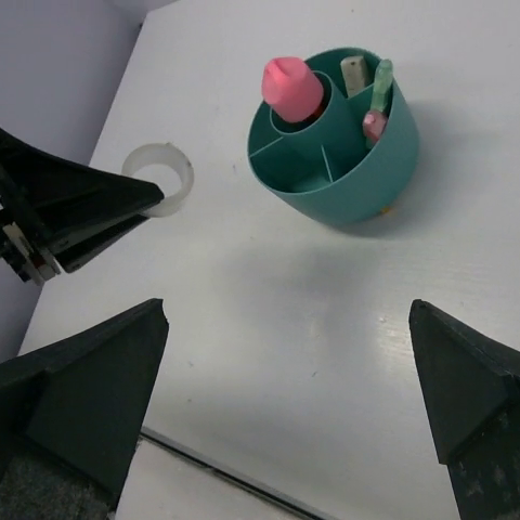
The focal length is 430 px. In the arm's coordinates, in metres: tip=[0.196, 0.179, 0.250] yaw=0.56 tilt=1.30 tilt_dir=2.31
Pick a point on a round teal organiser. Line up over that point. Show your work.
Round teal organiser: at (342, 194)
Going straight down, the gripper lands at: (459, 375)
Error right in the picture ≈ -0.057 m
Error up in the picture ≈ 0.142 m
Picture right, in the arm's axes = (cos(yaw), sin(yaw)) = (cos(0.56), sin(0.56)) = (0.847, 0.531)
Picture up, in the arm's axes = (-sin(yaw), cos(yaw)) = (-0.531, 0.847)
Move = error right × picture right + error up × picture up = -0.057 × (0.847, 0.531) + 0.142 × (-0.531, 0.847) = (-0.124, 0.090) m
New position = tip + move = (0.196, 0.179) + (-0.124, 0.090) = (0.072, 0.269) m
Length of the move = √((-0.124)² + 0.090²) = 0.153 m
Lined up before moving (within 0.02 m)? 0.153 ≥ 0.02, so no
